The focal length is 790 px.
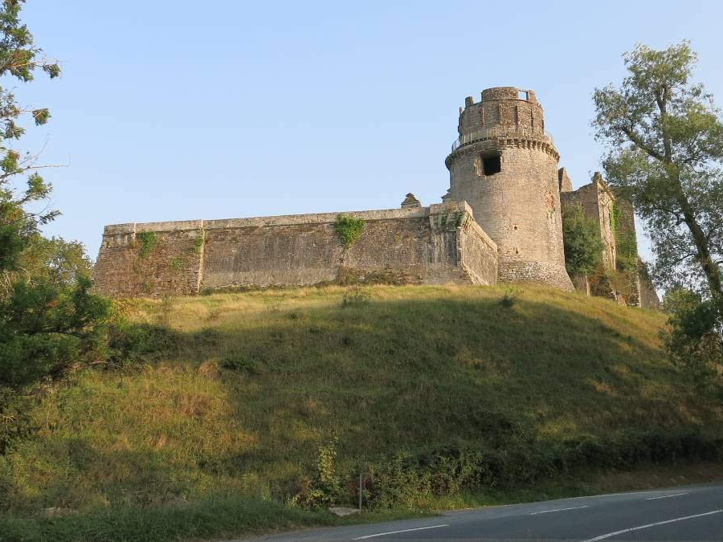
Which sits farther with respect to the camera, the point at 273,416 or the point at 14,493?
the point at 273,416

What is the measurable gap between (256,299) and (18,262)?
2128 centimetres

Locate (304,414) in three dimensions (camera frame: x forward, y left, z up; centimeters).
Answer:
(1926, 137, -349)

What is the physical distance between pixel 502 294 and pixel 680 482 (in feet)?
47.3

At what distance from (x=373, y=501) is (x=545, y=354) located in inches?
494

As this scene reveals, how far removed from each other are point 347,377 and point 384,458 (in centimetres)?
576

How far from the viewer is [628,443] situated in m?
18.9

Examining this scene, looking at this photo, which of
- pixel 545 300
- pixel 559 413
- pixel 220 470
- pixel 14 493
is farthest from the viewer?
pixel 545 300

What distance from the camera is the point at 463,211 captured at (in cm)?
3456

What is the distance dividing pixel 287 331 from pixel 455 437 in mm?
9748

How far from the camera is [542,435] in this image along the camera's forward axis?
19.1 metres

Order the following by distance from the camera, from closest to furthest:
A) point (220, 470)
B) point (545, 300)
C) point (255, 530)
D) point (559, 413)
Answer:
point (255, 530) < point (220, 470) < point (559, 413) < point (545, 300)

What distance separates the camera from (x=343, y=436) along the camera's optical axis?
18.0 meters

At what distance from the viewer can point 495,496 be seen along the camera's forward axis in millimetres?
16020

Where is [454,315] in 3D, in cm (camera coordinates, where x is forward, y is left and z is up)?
(2834, -333, -161)

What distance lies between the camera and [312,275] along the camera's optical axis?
116 feet

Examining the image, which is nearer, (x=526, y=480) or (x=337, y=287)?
(x=526, y=480)

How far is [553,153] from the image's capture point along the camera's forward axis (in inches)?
1630

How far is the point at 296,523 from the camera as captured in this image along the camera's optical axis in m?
12.3

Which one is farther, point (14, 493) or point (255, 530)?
point (14, 493)

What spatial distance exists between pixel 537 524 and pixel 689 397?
53.3 ft

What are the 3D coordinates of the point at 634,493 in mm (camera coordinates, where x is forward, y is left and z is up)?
(15990, -5542, -4521)

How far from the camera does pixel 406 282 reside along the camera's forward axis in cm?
3469
